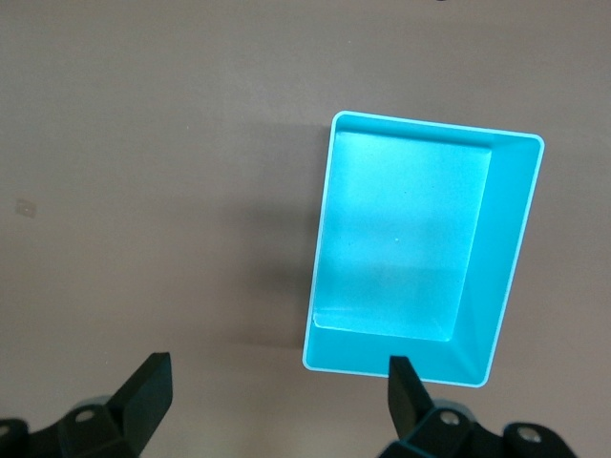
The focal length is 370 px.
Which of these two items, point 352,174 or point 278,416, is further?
point 278,416

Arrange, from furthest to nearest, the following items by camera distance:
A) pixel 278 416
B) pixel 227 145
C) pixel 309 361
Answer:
pixel 278 416
pixel 227 145
pixel 309 361

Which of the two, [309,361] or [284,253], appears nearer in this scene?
[309,361]

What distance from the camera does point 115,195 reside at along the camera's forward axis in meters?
0.53

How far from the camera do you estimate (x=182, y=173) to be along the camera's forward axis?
1.701ft

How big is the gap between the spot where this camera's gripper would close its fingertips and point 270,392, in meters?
0.47

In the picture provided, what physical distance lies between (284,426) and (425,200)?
0.42m

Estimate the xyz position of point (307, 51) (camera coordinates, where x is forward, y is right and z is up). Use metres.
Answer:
(0.485, 0.000, 0.237)

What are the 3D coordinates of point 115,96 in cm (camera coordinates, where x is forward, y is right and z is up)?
(49.9, -26.3, 18.2)

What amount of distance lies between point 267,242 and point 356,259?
0.430 feet

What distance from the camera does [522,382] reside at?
0.57 meters

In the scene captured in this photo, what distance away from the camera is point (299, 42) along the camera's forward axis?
48.3 centimetres

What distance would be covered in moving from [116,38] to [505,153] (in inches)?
20.90

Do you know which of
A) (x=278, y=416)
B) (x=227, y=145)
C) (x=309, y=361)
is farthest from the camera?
(x=278, y=416)

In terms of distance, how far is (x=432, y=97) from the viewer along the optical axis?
49.4 cm

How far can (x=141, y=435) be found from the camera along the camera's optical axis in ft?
0.40

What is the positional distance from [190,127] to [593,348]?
685mm

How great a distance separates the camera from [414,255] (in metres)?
0.54

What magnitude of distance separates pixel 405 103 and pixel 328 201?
0.550ft

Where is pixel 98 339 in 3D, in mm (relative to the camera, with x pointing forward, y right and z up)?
(570, -326, -169)

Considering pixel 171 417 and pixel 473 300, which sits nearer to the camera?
pixel 473 300

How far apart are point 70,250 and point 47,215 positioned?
0.06 meters

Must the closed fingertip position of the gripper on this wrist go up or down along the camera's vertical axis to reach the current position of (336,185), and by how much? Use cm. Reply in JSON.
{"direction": "up", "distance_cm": 12.3}

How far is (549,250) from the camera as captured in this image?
1.747 ft

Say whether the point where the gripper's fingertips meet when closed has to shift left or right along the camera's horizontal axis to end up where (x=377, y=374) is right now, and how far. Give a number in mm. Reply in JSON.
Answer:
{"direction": "right", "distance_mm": 99}

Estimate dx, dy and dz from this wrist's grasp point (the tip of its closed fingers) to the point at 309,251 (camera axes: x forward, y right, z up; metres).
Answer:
(0.374, 0.014, 0.029)

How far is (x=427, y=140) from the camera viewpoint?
50.2 centimetres
